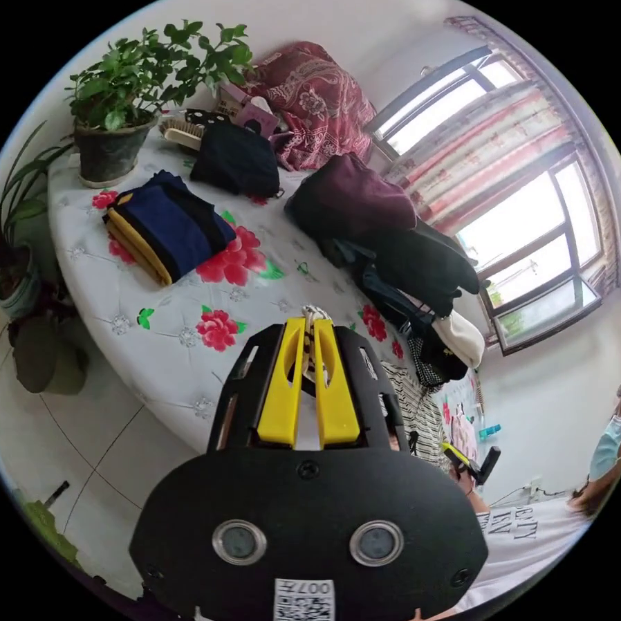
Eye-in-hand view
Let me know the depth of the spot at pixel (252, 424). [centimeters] Around 6.1 centimetres.
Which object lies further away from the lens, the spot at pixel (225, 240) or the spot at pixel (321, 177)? The spot at pixel (321, 177).
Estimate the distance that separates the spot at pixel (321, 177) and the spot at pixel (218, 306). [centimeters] Around 45.8 centimetres.
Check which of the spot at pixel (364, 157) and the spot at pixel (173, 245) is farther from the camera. The spot at pixel (364, 157).
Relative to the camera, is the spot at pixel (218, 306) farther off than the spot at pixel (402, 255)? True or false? False.
